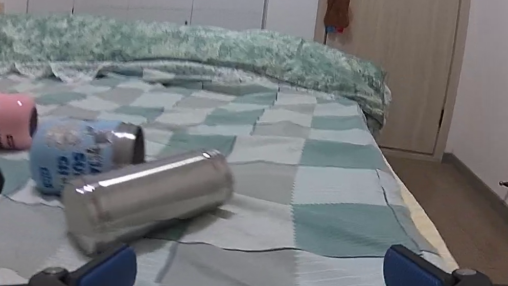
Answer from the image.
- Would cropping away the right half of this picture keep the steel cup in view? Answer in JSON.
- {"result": "yes"}
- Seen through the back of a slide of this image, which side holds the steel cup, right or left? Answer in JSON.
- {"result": "right"}
